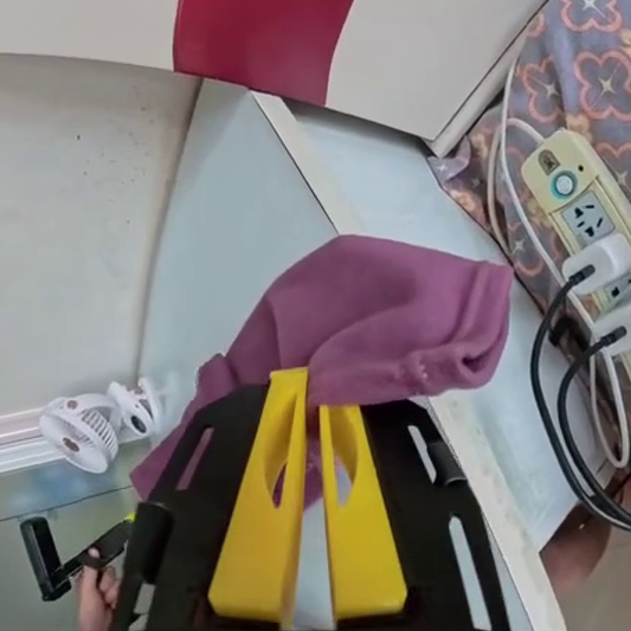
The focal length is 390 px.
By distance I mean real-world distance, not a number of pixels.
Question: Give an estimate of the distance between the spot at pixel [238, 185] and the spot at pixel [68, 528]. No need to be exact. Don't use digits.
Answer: One hundred four centimetres

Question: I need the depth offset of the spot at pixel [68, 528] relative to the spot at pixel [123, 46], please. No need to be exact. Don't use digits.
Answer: Fifty-eight centimetres

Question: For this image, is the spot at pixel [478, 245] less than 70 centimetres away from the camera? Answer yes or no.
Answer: Yes

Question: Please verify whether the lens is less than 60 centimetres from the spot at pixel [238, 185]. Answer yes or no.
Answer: Yes

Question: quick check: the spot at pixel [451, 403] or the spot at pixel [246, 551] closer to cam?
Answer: The spot at pixel [246, 551]

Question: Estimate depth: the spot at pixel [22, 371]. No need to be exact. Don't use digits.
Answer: Seventy-three centimetres

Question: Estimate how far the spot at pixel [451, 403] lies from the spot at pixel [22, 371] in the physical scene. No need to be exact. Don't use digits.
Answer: Ninety-one centimetres

